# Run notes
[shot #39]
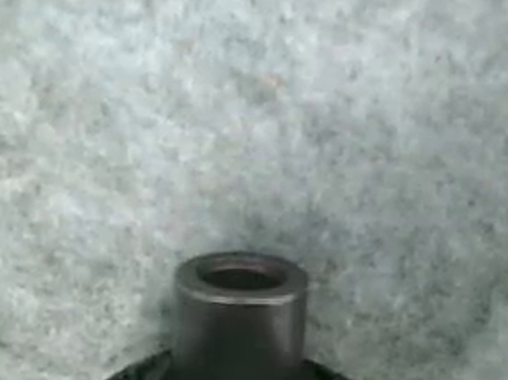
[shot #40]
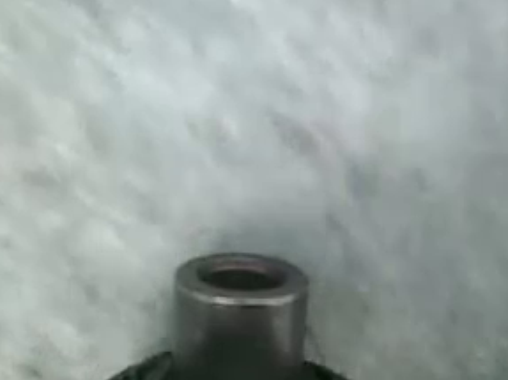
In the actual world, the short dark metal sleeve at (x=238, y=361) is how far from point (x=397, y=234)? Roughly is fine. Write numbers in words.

four centimetres

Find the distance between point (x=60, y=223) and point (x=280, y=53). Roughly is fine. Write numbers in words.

five centimetres

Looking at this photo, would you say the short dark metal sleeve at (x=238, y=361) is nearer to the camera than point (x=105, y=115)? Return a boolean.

true

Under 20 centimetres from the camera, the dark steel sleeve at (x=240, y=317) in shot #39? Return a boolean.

true

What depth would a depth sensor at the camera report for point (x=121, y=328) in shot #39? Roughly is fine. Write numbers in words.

twelve centimetres

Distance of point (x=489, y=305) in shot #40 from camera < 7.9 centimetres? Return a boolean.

false

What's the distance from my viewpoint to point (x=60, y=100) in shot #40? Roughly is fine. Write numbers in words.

thirteen centimetres

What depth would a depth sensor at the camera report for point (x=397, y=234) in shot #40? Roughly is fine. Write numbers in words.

fourteen centimetres

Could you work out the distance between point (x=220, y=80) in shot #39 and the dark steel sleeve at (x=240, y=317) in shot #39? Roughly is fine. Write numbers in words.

three centimetres

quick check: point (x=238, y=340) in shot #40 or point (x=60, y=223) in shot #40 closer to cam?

point (x=238, y=340) in shot #40

